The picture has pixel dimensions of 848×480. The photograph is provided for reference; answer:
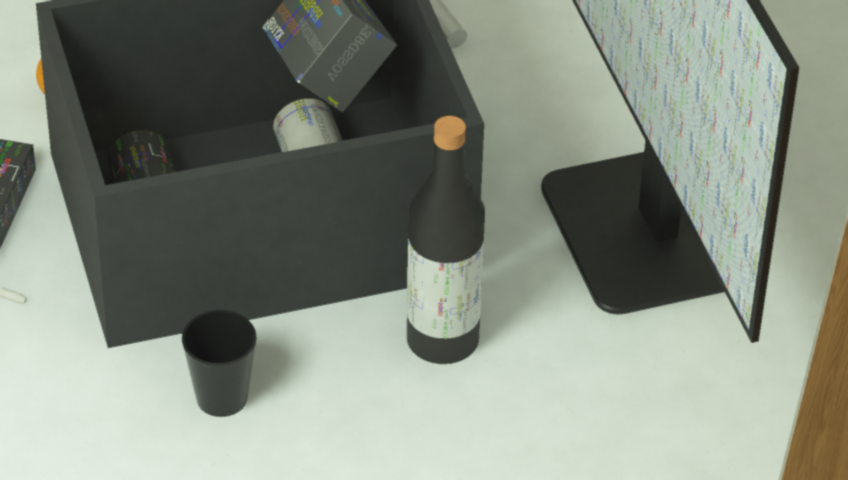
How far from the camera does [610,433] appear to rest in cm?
294.3

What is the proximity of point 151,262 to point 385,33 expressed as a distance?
34.4 cm

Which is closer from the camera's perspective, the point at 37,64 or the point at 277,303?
the point at 277,303

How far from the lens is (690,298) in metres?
3.071

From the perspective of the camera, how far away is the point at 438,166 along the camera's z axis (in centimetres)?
283.9

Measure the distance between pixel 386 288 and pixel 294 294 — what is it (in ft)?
0.333

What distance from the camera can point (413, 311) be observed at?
116.98 inches

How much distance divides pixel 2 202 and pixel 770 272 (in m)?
0.821

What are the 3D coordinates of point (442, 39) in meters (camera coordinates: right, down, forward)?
(0.019, -0.208, 3.026)

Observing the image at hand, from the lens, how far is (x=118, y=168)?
312.0cm

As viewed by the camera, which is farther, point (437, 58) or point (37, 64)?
point (37, 64)

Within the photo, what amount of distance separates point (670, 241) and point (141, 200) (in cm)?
59.7

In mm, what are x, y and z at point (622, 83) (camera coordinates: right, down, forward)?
(210, -166, 3087)

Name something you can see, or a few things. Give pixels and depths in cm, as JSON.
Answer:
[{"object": "cup", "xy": [220, 360], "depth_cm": 296.5}, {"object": "bottle", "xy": [445, 255], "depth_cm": 288.9}]

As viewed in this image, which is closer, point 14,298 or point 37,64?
point 14,298

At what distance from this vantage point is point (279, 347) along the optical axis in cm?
301.7

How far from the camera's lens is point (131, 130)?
10.507 feet

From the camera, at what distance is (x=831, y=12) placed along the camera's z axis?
3.402 metres
